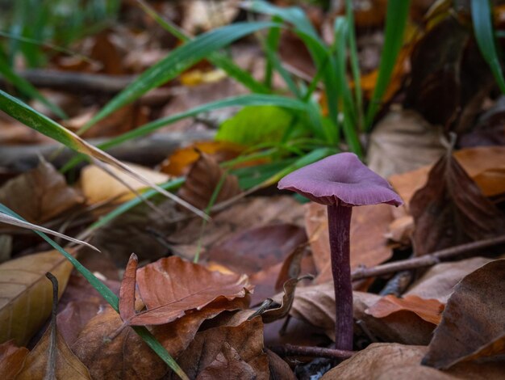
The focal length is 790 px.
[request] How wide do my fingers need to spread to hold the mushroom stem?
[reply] The breadth of the mushroom stem is about 0.6 centimeters.
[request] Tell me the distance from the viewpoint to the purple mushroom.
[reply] Seen from the camera, the purple mushroom lies at a depth of 26.1 centimeters.
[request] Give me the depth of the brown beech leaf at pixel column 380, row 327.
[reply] Along the camera's viewing axis, the brown beech leaf at pixel column 380, row 327 is 28.3 centimeters out.
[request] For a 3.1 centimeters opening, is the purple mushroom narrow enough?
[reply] no
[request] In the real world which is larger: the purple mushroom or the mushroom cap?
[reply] Of the purple mushroom and the mushroom cap, the object with the longer maximum extent is the purple mushroom.
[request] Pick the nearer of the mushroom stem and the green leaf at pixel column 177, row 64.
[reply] When the mushroom stem and the green leaf at pixel column 177, row 64 are compared by distance to the camera, the closer is the mushroom stem.
